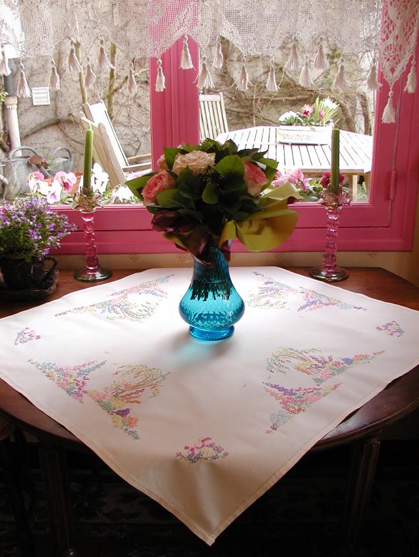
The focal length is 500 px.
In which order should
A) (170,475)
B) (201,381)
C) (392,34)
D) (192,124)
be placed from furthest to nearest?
1. (192,124)
2. (392,34)
3. (201,381)
4. (170,475)

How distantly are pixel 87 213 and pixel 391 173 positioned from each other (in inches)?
37.2

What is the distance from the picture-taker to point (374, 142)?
1579 millimetres

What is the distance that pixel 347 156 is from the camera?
166cm

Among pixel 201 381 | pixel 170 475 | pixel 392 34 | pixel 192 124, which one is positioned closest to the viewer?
pixel 170 475

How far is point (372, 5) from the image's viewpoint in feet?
4.25

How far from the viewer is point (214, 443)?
812 mm

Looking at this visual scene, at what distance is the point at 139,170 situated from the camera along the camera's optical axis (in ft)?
5.53

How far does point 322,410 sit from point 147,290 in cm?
70

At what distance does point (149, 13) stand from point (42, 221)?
0.62 meters

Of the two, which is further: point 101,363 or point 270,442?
point 101,363

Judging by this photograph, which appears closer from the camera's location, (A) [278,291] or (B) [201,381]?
(B) [201,381]

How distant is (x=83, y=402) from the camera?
93 cm

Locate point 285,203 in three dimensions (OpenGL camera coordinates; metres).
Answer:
(0.16, 0.16, -1.05)

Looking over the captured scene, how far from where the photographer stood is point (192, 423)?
862 millimetres

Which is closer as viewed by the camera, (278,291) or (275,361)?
(275,361)

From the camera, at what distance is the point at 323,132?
1649 mm

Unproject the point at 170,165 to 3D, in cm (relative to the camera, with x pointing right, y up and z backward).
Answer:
(-8, 24, -108)

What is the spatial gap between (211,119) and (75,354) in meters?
0.89

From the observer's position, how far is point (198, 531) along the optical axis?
0.73 meters

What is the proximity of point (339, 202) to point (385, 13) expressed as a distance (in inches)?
19.4

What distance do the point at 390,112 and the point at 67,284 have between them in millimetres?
1042

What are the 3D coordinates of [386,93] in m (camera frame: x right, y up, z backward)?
(0.53, 0.56, -1.52)
